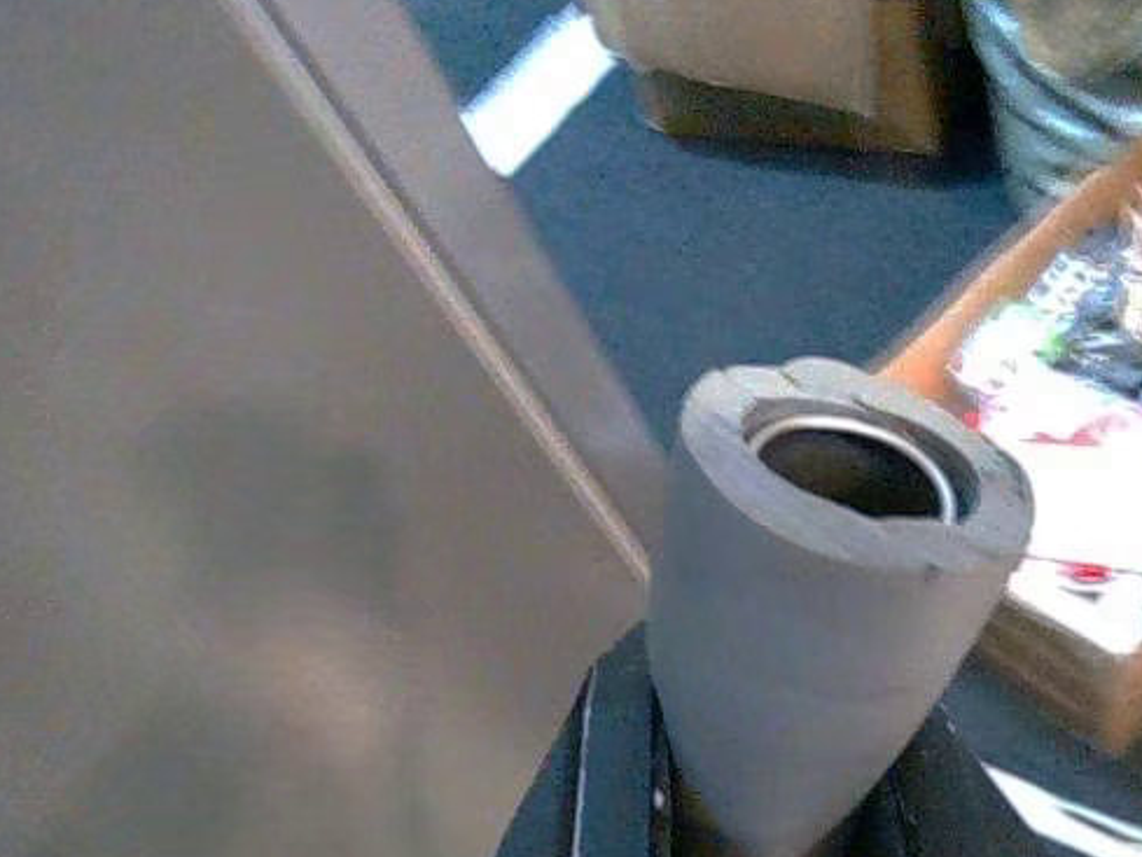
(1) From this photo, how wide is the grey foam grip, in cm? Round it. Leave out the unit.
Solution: 2
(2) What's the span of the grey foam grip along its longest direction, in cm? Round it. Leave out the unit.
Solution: 4
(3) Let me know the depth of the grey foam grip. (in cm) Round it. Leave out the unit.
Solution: 6
